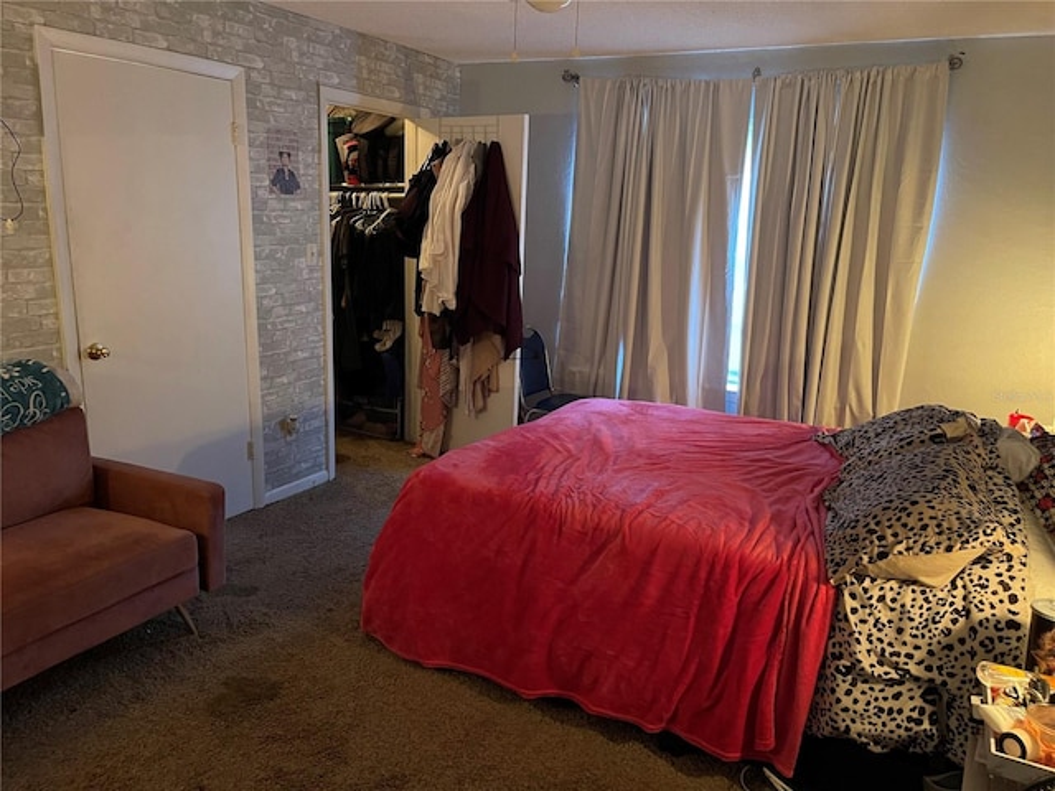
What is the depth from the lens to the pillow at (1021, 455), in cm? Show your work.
Opposite edges: (999, 433), (1030, 473)
Real size across the view ≈ 15.3 cm
Apparent size = √((1030 - 999)² + (473 - 433)²) = 51 px
Focal length ≈ 760 px
Depth = focal length × real size / apparent size = 760 × 15.3 / 51 = 228.0 cm
